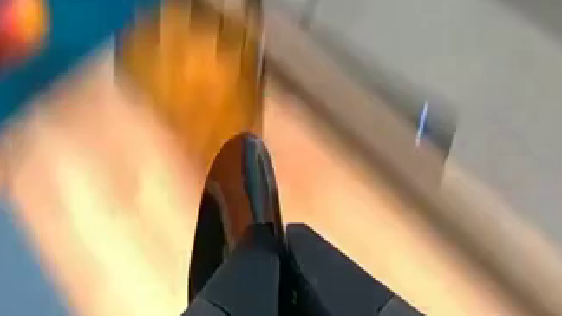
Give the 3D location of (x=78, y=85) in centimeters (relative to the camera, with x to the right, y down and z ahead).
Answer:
(-19.1, -6.8, 51.6)

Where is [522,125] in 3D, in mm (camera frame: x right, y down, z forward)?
(564, -76, 1374)

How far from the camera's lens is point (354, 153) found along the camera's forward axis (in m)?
0.452

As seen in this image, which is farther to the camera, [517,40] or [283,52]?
[517,40]

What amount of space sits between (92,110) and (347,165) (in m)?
0.234

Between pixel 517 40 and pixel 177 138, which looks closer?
pixel 177 138

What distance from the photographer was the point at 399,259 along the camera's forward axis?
1.341 feet

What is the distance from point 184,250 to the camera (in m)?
0.427

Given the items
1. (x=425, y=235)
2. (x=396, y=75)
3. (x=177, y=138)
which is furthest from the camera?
(x=396, y=75)

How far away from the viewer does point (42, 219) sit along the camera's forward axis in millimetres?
453

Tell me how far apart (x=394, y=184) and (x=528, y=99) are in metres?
1.105

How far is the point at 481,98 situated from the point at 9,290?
1.243 meters

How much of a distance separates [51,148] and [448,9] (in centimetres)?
131.3

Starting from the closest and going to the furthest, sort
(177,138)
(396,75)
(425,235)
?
1. (425,235)
2. (177,138)
3. (396,75)

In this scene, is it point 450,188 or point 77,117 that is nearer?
point 450,188

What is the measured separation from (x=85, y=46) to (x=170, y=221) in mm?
197

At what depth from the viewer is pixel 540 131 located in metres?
1.363

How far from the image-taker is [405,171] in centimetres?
43.9

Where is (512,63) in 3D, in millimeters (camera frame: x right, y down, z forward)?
(574, -236, 1457)

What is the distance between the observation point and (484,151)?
1354 mm

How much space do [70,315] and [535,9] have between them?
1470mm

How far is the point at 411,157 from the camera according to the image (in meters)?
0.443

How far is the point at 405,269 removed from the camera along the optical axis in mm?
405
